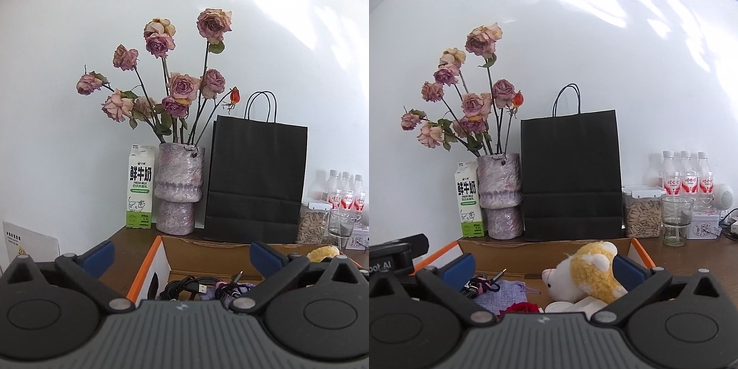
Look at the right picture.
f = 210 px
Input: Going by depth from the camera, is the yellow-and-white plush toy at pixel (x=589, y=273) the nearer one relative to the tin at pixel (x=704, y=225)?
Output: yes
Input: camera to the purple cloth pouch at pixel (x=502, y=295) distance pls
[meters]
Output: 0.248 m
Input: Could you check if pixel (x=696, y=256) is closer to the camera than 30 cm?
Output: no
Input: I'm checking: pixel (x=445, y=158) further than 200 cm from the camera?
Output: no
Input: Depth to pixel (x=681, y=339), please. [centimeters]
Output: 3.7 cm
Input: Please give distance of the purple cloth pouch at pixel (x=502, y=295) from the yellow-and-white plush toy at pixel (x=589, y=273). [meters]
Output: 0.124 m
